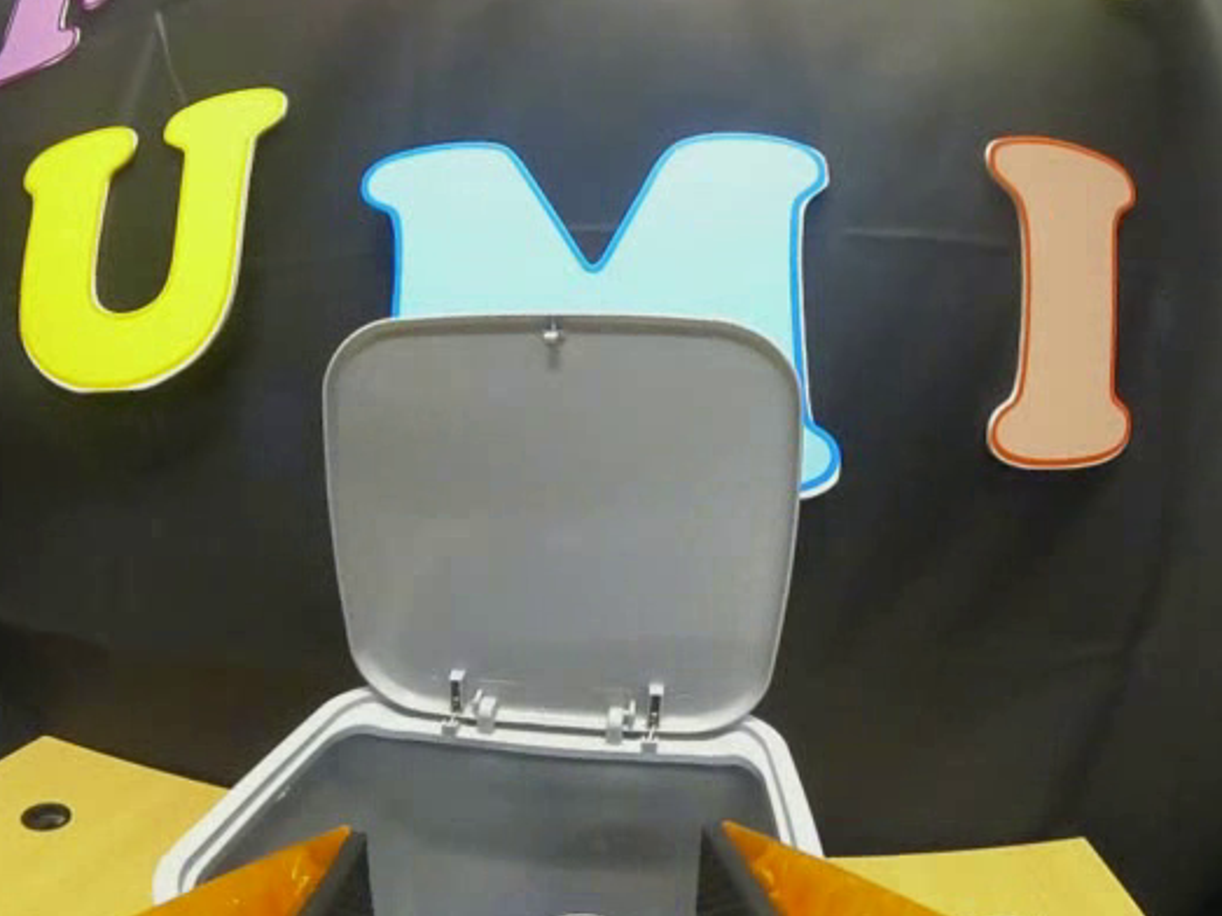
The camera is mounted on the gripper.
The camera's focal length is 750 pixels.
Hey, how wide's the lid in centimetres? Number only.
19.2

